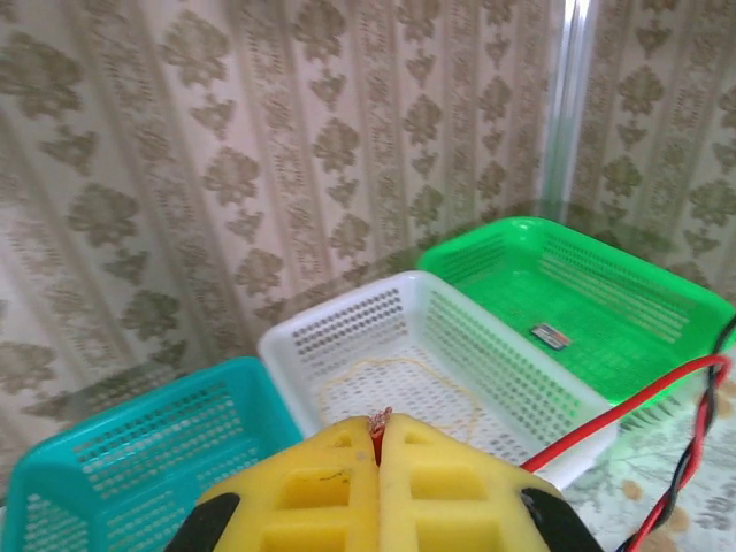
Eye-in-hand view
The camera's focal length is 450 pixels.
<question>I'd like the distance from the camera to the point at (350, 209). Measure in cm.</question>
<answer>Roughly 63.6 cm from the viewpoint.</answer>
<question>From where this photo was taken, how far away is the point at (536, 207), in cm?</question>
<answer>86.9 cm from the camera.</answer>
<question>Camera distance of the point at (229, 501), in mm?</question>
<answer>63 mm or so.</answer>
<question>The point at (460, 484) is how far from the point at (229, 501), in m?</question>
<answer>About 0.036 m, straight-line.</answer>
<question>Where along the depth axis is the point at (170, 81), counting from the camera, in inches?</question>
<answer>Its depth is about 17.6 in.</answer>
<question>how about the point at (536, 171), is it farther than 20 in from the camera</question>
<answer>Yes</answer>
